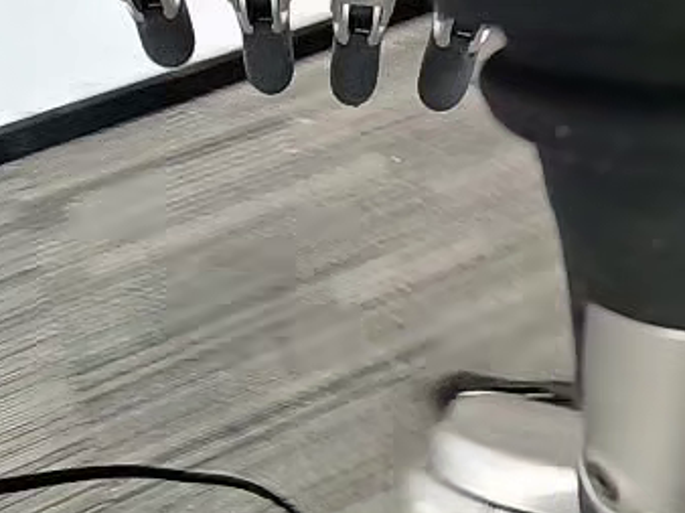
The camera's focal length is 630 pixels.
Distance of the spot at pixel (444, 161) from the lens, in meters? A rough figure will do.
0.68 meters, roughly.

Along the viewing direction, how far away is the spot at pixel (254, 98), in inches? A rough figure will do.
26 inches, roughly.

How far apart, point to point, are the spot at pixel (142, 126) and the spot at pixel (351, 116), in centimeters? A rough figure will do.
Looks like 22 centimeters.

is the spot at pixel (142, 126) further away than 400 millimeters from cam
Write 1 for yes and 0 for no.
1

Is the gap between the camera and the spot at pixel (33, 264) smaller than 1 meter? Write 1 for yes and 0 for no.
1

